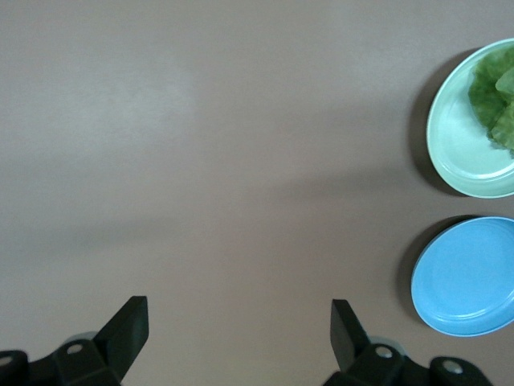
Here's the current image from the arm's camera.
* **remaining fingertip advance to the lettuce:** 248 millimetres
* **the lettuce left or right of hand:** right
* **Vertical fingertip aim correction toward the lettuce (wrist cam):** up
